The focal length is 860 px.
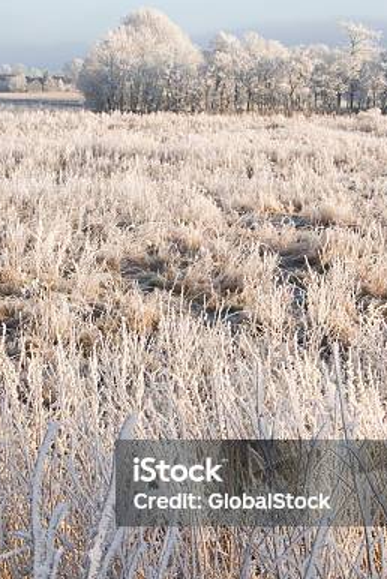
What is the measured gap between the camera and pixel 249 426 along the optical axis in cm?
269

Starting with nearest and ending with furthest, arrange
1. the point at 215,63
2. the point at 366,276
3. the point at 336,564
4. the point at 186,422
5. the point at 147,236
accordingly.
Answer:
1. the point at 336,564
2. the point at 186,422
3. the point at 366,276
4. the point at 147,236
5. the point at 215,63

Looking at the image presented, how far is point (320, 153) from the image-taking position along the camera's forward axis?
14.5m

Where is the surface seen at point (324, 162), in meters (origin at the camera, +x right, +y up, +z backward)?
(2.06, 1.98, -13.64)

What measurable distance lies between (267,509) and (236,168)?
1122 cm

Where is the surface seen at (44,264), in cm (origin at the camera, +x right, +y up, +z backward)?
(-116, 19, -669)

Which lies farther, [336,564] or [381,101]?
[381,101]

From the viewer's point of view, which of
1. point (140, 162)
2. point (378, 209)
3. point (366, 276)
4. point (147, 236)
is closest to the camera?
point (366, 276)

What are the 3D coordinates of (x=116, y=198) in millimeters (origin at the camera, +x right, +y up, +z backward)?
(-835, 978, -9370)

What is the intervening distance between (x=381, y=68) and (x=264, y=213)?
65.1 m

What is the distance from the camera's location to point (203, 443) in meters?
2.43

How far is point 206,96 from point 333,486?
2276 inches

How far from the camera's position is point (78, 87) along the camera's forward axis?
57.8 metres

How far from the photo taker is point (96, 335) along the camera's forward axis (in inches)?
214

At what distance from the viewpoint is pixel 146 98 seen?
5495 centimetres

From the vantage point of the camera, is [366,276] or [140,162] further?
[140,162]

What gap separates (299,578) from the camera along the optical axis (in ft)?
6.54

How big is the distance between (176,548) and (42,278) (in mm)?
4632

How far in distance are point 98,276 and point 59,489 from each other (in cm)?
412

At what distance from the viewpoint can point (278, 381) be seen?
10.7 ft

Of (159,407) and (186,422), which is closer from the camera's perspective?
(186,422)

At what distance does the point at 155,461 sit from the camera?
229 cm

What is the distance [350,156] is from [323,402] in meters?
12.8
